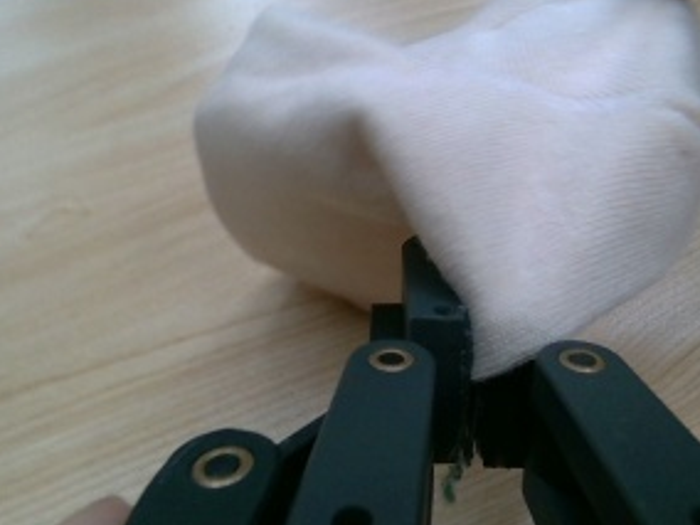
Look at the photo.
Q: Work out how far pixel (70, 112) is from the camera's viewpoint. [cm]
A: Depth: 23.1cm.
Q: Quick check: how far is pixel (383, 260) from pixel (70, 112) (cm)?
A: It's about 18.0cm.
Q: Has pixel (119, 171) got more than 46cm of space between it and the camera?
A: No
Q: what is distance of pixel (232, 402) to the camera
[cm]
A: About 14.4cm.
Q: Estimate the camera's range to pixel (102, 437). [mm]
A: 143mm from the camera.
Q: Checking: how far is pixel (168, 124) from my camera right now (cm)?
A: About 22.0cm.
